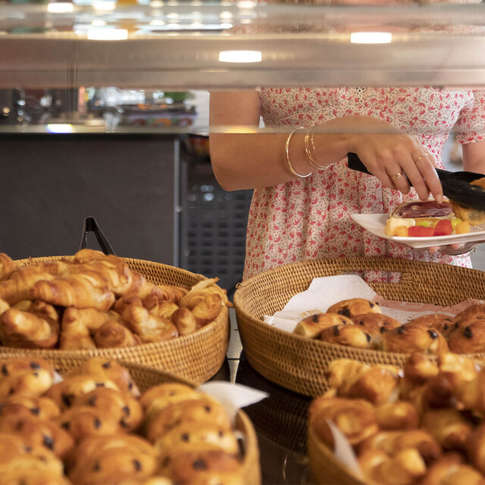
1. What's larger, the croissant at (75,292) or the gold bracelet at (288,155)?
the croissant
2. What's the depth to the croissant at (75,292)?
approx. 1.09 m
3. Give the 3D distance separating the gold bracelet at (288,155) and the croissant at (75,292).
approx. 0.48 m
